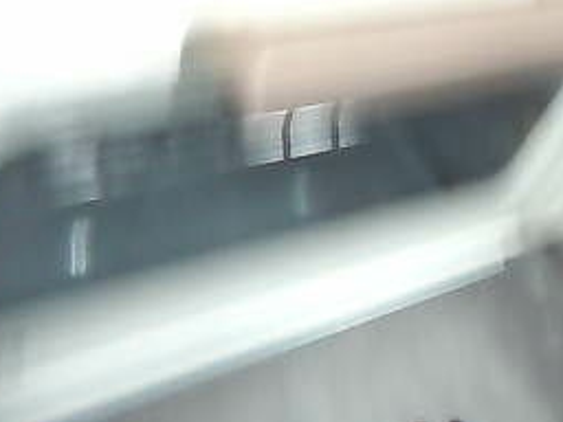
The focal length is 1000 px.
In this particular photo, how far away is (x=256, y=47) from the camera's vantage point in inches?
9.35

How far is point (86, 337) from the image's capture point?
13.25 inches

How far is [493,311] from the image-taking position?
1.560 ft

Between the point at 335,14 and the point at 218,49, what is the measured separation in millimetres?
35

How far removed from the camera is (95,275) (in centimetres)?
31.5

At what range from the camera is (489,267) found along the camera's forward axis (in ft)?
1.620

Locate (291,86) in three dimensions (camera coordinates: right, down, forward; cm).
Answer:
(0.2, -2.9, 23.5)

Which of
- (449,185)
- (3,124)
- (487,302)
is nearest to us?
(3,124)

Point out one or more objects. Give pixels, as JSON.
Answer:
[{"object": "blurred oven", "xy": [269, 187]}]

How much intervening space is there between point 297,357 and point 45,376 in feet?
0.390

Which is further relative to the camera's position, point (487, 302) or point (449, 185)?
point (487, 302)

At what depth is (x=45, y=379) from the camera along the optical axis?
0.339 meters

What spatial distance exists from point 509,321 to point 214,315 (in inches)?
6.60

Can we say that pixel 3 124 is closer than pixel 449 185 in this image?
Yes

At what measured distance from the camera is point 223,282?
1.198 feet

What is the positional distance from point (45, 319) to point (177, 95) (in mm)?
92

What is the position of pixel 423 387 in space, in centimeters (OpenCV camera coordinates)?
(6.2, 7.8, 43.3)

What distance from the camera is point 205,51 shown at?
9.59 inches
